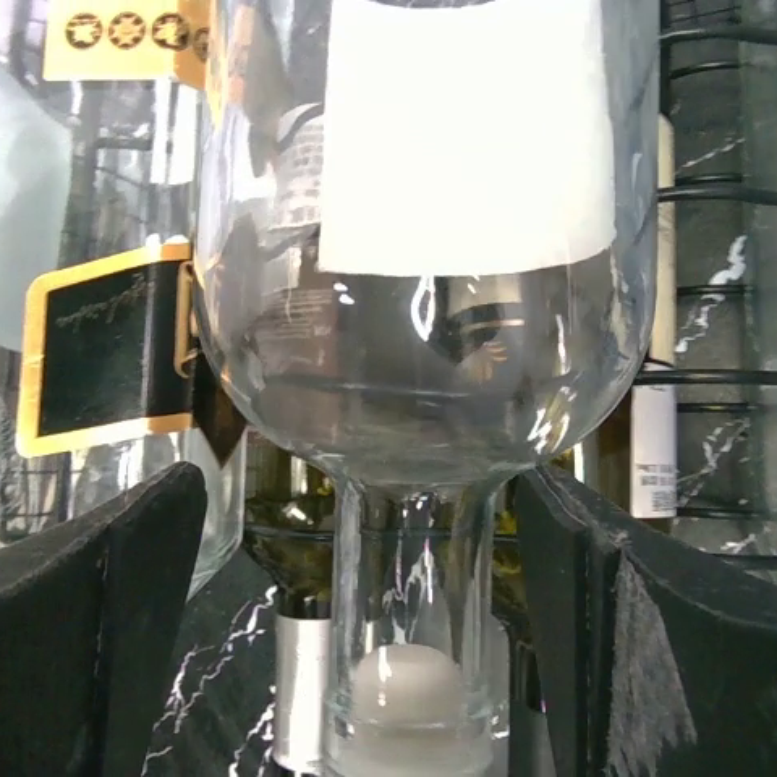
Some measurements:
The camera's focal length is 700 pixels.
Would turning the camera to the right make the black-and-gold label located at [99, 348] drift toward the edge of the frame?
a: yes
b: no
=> a
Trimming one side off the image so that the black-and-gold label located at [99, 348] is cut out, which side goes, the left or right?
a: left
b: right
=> a
